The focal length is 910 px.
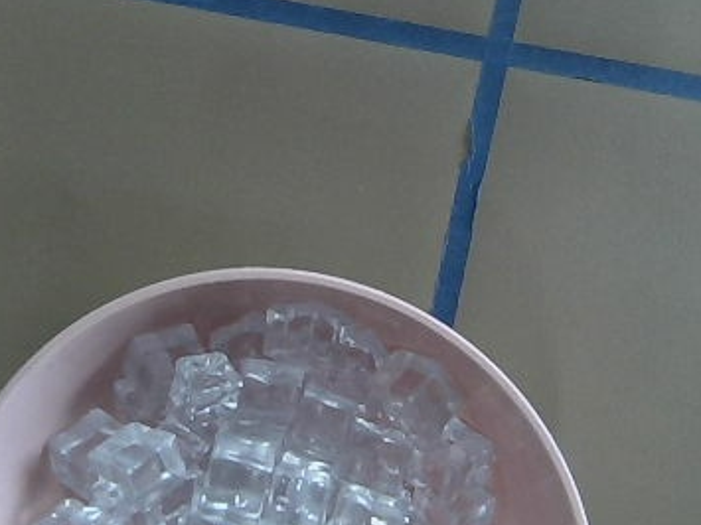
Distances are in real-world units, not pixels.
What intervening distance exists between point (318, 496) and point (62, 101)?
192mm

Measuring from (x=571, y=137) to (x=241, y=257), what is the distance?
5.59 inches

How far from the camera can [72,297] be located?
374 millimetres

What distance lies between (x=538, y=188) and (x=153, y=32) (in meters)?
0.170

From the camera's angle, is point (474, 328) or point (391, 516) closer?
point (391, 516)

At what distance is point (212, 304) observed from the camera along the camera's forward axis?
0.312 metres

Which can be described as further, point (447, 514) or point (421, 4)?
point (421, 4)

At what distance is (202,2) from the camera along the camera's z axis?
0.369m

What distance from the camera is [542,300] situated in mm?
375

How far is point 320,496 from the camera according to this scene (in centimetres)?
31.2

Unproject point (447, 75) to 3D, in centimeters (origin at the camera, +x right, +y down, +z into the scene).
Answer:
(3.9, -7.6, 37.1)

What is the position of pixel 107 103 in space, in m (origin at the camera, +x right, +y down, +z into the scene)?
(-0.100, -0.066, 0.371)

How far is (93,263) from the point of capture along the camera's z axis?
0.374 metres

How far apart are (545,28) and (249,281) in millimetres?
173

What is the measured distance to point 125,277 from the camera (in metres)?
0.374

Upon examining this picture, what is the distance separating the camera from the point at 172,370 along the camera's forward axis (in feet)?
1.068

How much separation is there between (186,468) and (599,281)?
17.9 centimetres

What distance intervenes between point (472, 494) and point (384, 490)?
0.034m

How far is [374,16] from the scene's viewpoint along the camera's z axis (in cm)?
37.0

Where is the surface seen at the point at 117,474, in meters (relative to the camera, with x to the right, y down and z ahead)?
(-0.081, 0.074, 0.315)

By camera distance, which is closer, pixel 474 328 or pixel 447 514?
pixel 447 514
